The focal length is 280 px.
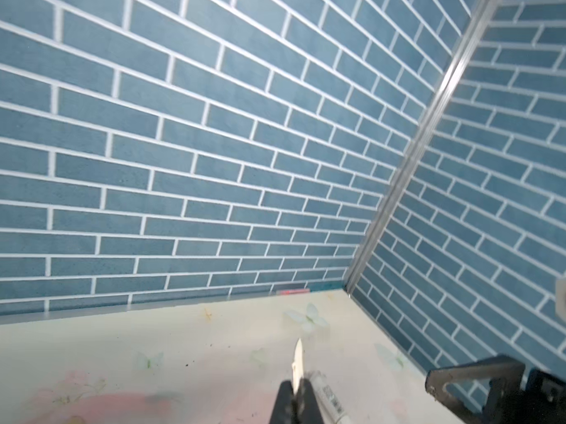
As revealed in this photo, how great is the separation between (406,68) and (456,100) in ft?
0.581

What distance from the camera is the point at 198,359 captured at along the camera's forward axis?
0.482 metres

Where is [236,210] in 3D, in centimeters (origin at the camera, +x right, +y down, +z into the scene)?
(-9.6, 0.1, 59.3)

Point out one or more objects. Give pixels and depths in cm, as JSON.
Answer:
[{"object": "small white tube", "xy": [330, 403], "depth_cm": 46.6}]

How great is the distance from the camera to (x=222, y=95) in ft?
1.577

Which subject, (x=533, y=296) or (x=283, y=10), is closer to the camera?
(x=283, y=10)

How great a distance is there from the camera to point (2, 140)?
37.5 centimetres

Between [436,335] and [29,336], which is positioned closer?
[29,336]

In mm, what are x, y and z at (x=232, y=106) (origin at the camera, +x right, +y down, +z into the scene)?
(-85, -167, 495)

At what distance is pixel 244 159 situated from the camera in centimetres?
55.0

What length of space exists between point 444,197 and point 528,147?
0.619ft

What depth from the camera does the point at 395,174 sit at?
803mm

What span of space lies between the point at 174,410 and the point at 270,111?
19.01 inches

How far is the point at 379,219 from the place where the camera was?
840mm

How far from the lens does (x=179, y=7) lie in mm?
406

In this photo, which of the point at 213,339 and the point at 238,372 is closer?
the point at 238,372

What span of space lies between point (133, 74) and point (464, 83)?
0.740 meters

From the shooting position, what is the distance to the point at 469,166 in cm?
67.4
